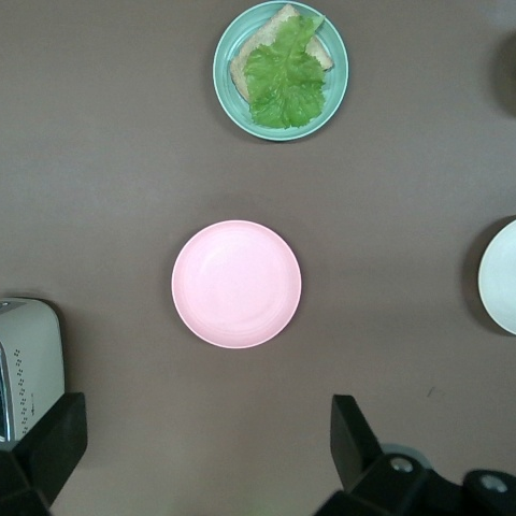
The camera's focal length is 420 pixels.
the blue plate at <254, 18> depth (from camera) - 0.609 m
the pink plate at <237, 273> width (real) - 0.197 m
depth reading for the pink plate at <237, 273> - 0.659 m
